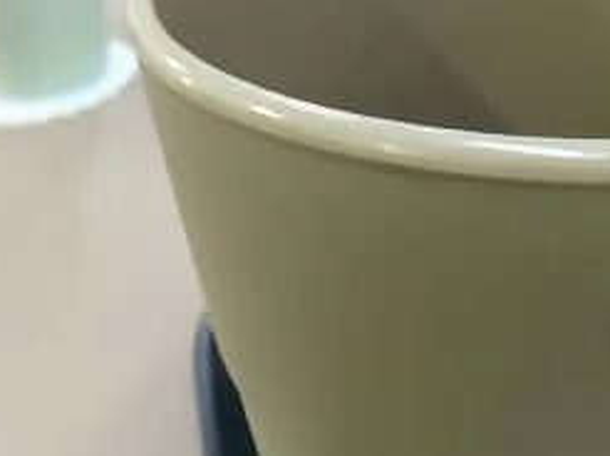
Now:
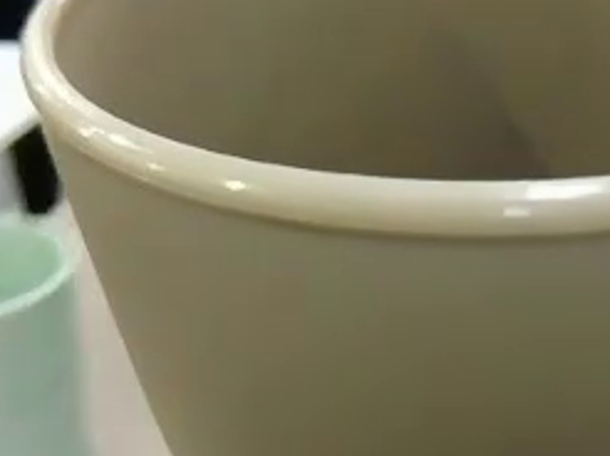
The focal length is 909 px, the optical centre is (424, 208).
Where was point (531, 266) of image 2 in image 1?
moved
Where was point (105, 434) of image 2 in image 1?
out of view
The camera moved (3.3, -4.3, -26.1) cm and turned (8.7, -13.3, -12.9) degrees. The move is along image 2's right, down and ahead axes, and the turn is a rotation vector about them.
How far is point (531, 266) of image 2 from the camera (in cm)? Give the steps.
Match in image 1: it moved, so can't triangulate
Depth ≈ 5.3 cm
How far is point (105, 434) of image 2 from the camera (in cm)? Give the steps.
Match in image 1: out of view, so can't triangulate
Depth ≈ 49.4 cm
